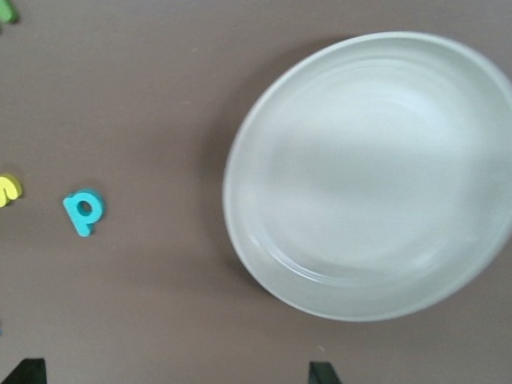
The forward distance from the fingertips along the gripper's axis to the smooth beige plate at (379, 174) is 15.1 centimeters.
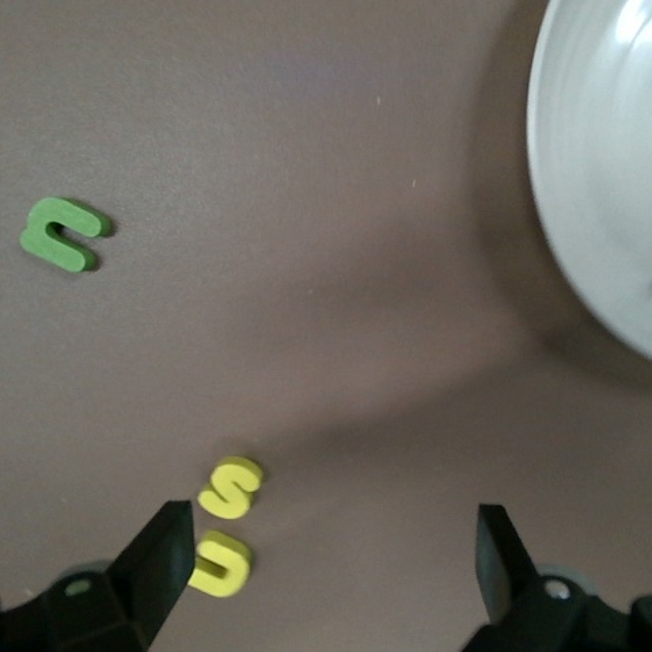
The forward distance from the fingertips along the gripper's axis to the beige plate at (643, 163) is 5.5 centimeters.
